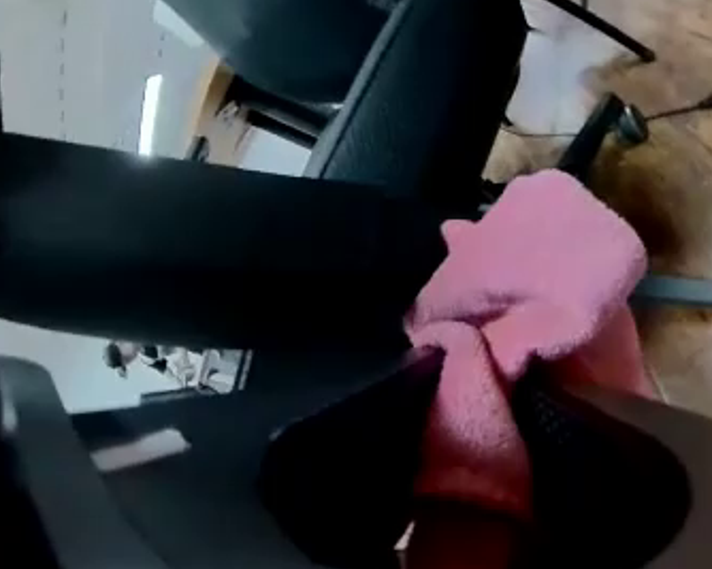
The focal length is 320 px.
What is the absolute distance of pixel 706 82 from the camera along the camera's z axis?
8.71 inches

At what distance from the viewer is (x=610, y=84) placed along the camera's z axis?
16.12 inches

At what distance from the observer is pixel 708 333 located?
246 millimetres

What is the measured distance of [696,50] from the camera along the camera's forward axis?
227 millimetres

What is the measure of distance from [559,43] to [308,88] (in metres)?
0.705

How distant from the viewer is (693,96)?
247 millimetres

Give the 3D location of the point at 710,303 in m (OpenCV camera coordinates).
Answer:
(0.330, 0.047, 0.195)

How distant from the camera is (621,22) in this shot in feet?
1.226

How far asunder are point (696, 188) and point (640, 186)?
97 mm

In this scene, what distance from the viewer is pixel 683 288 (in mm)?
220

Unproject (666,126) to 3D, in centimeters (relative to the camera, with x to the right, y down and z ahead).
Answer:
(47.4, -22.8, 30.1)

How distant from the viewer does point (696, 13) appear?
0.682ft

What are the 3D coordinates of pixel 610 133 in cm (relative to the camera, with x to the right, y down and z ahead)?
(44.9, -26.1, 40.9)

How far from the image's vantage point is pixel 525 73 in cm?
70.1
